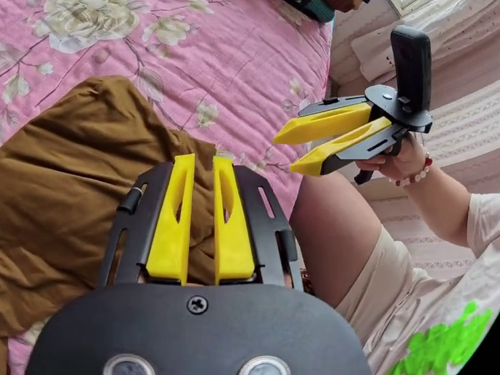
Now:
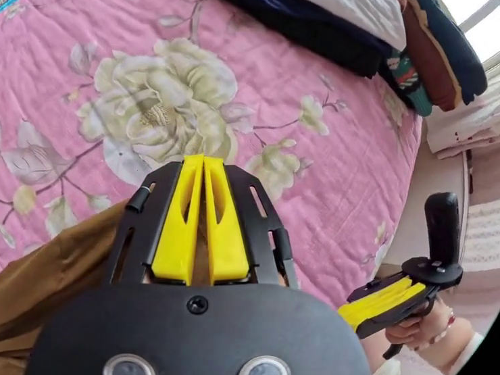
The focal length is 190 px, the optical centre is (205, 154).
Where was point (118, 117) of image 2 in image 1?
[59, 21]
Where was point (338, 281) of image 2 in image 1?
[261, 116]
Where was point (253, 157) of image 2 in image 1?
[151, 24]
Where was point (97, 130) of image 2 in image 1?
[45, 30]
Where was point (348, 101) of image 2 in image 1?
[235, 2]
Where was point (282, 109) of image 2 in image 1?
[174, 3]
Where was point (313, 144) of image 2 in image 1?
[200, 17]
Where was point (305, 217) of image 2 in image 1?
[202, 57]
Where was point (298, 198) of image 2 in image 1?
[193, 47]
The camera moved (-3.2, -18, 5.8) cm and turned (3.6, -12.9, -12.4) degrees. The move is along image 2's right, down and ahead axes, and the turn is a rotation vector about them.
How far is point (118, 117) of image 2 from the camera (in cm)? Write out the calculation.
Match in image 1: (59, 21)
Lens distortion: too large to triangulate
Depth ~ 17.7 cm
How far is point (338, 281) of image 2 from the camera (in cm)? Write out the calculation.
Match in image 1: (261, 116)
Lens distortion: too large to triangulate
Depth ~ 17.8 cm
